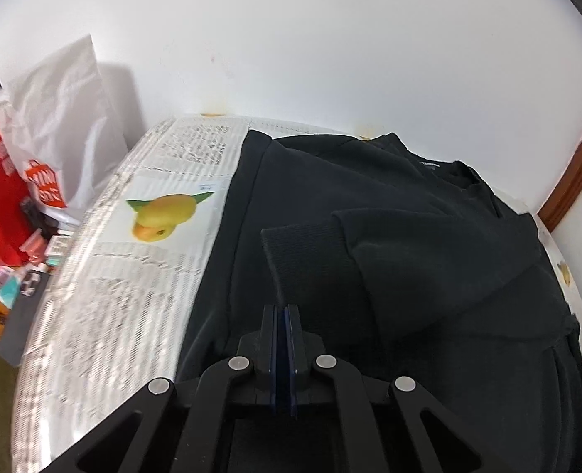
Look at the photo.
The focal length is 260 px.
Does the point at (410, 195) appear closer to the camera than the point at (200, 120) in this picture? yes
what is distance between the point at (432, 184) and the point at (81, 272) approximately 41.0 cm
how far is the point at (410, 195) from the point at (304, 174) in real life approximately 12.7 cm
